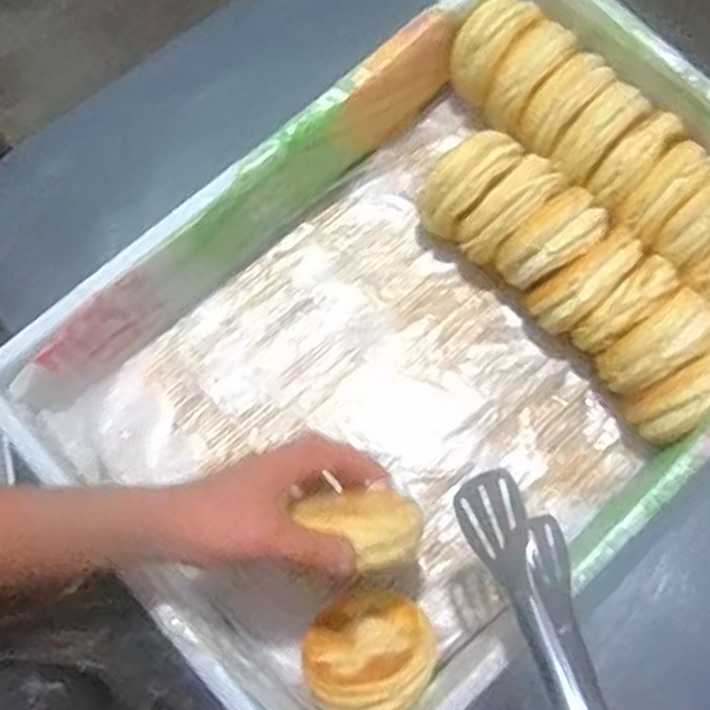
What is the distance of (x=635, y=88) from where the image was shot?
0.707 m

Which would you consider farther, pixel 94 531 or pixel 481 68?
pixel 481 68

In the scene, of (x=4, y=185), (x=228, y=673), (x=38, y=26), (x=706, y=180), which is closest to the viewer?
(x=228, y=673)

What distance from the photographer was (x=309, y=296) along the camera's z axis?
76.3cm

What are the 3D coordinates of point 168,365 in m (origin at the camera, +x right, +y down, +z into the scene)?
(-0.162, 0.009, 0.754)

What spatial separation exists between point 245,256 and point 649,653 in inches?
18.94

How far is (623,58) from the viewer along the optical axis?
707mm

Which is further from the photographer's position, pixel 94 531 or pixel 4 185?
pixel 4 185

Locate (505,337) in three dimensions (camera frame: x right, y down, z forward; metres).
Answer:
(0.133, -0.015, 0.739)

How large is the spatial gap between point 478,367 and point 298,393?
0.519ft

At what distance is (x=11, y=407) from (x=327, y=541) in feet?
0.915

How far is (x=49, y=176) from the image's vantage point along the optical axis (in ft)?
2.779

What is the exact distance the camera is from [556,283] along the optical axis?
2.186ft

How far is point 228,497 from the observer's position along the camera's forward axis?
20.97 inches

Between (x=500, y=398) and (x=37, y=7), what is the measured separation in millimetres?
1687

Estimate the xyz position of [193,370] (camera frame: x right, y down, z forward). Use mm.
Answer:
(-140, 14, 749)

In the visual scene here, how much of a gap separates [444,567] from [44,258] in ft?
1.620

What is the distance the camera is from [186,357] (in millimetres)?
755

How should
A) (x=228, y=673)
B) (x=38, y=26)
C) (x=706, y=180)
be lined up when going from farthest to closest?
1. (x=38, y=26)
2. (x=706, y=180)
3. (x=228, y=673)

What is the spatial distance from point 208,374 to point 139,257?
13.0 cm

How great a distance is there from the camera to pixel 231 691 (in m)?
0.557

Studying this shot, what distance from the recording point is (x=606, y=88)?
27.75 inches

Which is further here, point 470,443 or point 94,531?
point 470,443
